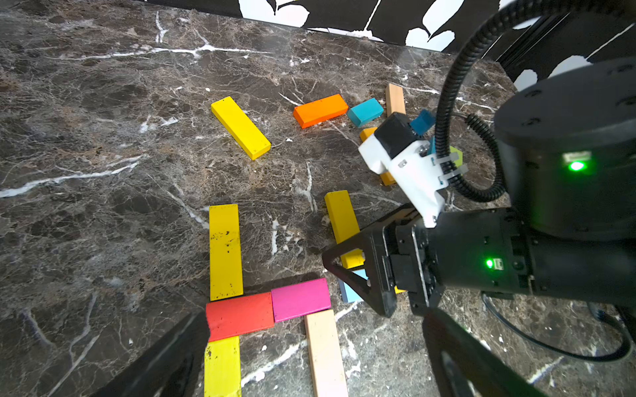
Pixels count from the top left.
Laterally, the red bar @ (239, 316) lies away from the gripper tips by 2.6 in to the left.
Laterally, the tan bar @ (326, 354) lies away from the gripper tips by 0.5 in to the right.
Laterally, the pink bar @ (300, 299) lies away from the gripper tips by 0.5 in to the left.
